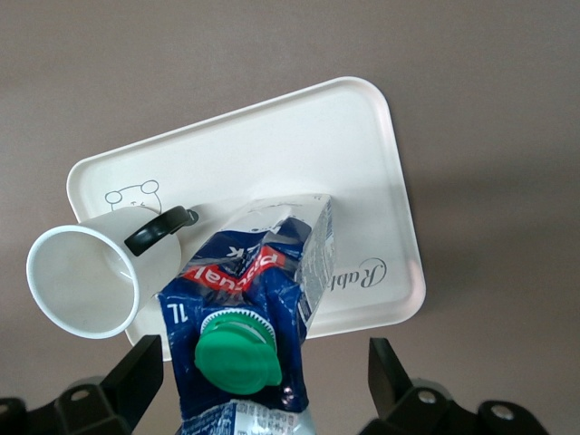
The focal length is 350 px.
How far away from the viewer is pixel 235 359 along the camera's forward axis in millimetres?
131

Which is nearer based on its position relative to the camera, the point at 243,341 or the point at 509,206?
the point at 243,341

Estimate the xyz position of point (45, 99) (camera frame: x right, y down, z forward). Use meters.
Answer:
(-0.235, -0.114, 0.331)

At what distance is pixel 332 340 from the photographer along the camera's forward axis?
34.9 centimetres

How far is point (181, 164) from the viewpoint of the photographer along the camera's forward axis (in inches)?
12.80

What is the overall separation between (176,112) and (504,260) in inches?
12.51

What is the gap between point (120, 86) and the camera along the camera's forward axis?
317 millimetres

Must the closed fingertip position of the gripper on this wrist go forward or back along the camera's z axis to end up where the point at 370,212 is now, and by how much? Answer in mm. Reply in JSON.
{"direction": "forward", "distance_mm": 144}

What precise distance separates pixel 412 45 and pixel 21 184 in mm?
397

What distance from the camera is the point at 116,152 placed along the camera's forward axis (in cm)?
32.6

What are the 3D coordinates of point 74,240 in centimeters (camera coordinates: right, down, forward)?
(-18.8, 1.9, 30.1)

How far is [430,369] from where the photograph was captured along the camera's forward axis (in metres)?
0.340

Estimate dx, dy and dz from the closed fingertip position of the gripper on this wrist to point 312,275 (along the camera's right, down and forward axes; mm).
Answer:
(22, -29, 31)

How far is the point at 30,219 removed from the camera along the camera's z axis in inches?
14.49

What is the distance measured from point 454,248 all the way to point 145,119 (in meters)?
0.302

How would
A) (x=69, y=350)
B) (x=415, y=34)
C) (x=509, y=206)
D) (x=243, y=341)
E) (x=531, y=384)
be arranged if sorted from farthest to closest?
(x=69, y=350) → (x=531, y=384) → (x=509, y=206) → (x=415, y=34) → (x=243, y=341)

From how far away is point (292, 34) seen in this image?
0.284 metres

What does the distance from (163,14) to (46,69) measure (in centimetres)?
12.7

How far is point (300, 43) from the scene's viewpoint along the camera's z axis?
0.934 feet

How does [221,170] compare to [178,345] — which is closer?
[178,345]

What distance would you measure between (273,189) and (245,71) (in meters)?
0.104

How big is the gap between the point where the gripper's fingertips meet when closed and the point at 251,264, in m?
0.039

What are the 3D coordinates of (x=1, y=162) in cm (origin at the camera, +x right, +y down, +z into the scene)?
(-29.8, -5.8, 35.6)

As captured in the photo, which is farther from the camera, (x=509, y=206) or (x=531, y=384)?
(x=531, y=384)

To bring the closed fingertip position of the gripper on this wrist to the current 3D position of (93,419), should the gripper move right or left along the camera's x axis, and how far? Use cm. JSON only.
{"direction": "left", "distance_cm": 4.1}

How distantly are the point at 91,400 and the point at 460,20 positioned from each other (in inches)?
12.56

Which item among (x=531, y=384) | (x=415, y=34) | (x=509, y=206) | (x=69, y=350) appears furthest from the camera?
(x=69, y=350)
